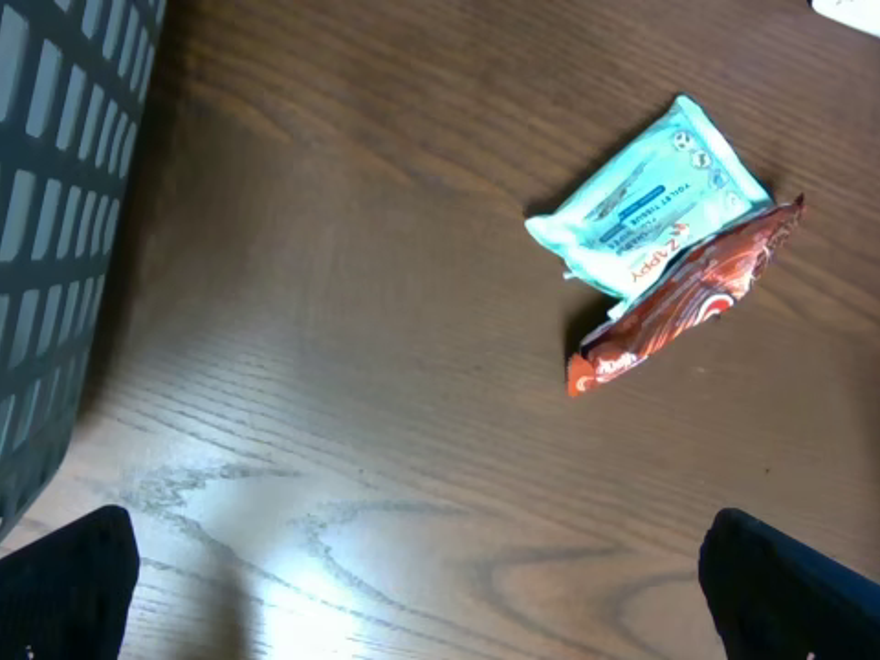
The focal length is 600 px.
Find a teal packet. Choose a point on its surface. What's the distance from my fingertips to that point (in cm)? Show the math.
Where the fingertips would meet: at (409, 542), depth ≈ 9.5 cm
Teal packet: at (673, 191), depth ≈ 33.8 cm
Forward = object depth − fingertip depth = 33.8 − 9.5 = 24.3 cm
Right of the fingertips ≈ 14.8 cm
Down from the fingertips ≈ -11.4 cm
Total distance = √(forward² + right² + down²) = √(24.3² + 14.8² + (-11.4)²) = 30.7 cm
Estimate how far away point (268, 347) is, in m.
0.34
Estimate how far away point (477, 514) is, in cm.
37.6
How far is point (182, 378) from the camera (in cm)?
33.7
